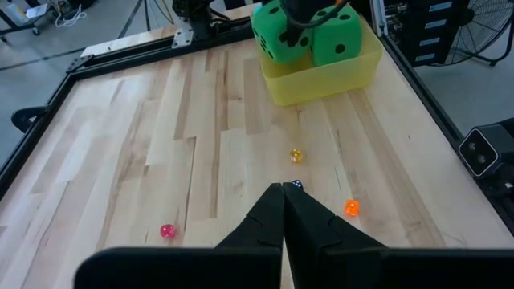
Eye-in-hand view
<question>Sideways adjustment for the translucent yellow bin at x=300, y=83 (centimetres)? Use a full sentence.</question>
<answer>The side offset from the fingertips to the translucent yellow bin at x=300, y=83 works out to 5.5cm right.</answer>
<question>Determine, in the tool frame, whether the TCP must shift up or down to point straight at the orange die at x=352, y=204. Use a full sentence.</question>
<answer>In the gripper's own frame, the vertical direction toward the orange die at x=352, y=204 is down.</answer>
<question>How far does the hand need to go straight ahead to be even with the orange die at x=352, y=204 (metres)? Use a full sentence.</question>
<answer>The axial distance from the jaws to the orange die at x=352, y=204 is 0.169m.</answer>
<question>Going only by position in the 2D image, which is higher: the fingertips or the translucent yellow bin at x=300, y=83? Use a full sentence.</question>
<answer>In the 2D image, the translucent yellow bin at x=300, y=83 appears higher than the fingertips.</answer>
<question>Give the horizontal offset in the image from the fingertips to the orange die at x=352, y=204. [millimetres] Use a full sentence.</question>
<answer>The left-right offset of the orange die at x=352, y=204 with respect to the end effector is 99mm right.</answer>
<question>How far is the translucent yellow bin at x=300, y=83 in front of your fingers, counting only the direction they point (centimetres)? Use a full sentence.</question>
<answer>Along the gripper's pointing direction, the translucent yellow bin at x=300, y=83 lies ahead of the fingertips by 32.7cm.</answer>
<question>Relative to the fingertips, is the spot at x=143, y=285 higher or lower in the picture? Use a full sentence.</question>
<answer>The spot at x=143, y=285 is lower in the picture.</answer>
